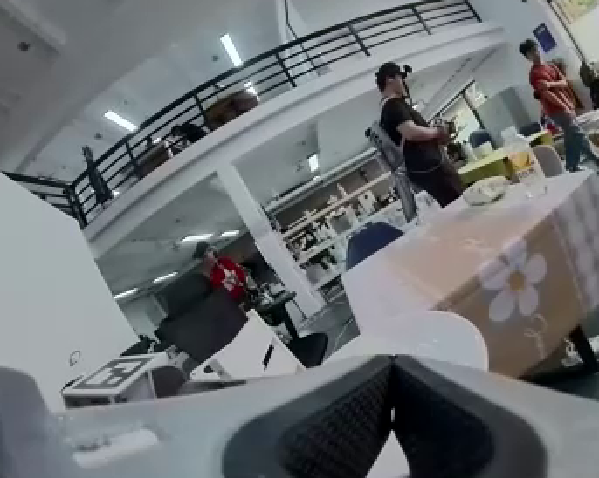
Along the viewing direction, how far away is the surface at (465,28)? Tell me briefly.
Roughly 3.05 m.
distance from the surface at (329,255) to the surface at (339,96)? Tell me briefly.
It's about 2.23 m.
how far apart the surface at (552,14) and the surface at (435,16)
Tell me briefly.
Roughly 1.99 m.
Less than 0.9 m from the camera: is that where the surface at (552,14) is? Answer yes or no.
No
